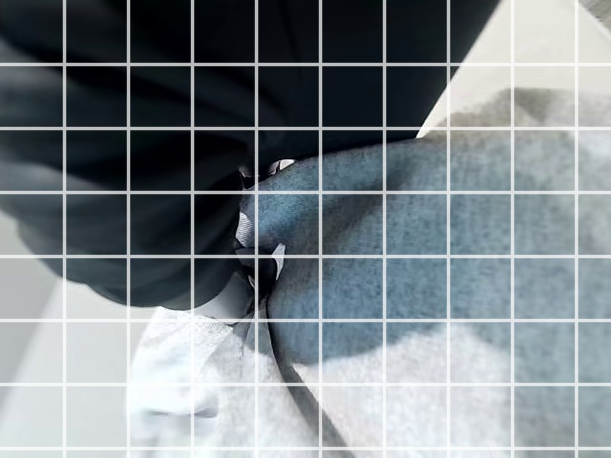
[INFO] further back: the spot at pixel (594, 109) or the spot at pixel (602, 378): The spot at pixel (594, 109)
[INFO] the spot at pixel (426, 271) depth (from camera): 9 cm
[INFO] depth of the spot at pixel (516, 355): 8 cm
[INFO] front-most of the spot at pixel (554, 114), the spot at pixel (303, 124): The spot at pixel (303, 124)
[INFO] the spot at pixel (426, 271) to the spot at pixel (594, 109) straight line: 8 cm
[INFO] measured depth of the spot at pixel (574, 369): 7 cm
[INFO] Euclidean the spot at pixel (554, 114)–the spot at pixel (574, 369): 8 cm
